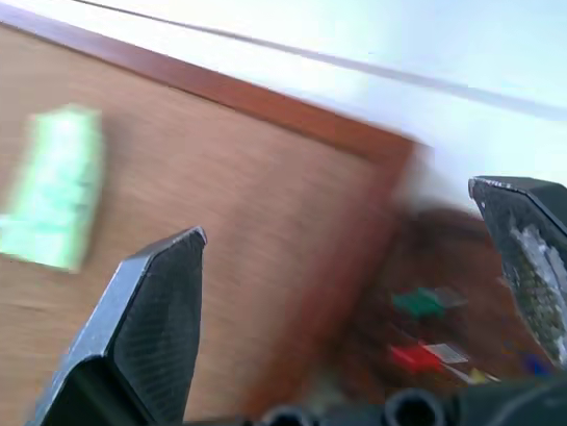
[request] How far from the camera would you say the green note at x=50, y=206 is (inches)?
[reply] The green note at x=50, y=206 lies at roughly 7.3in from the camera.
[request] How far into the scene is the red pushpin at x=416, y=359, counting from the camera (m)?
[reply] In camera coordinates, the red pushpin at x=416, y=359 has a depth of 0.141m.
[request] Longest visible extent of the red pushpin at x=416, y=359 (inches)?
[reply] Along its longest axis, the red pushpin at x=416, y=359 measures 0.6in.
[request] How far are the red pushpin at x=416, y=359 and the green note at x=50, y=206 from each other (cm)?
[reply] The 3D distance between the red pushpin at x=416, y=359 and the green note at x=50, y=206 comes to 16.8cm.
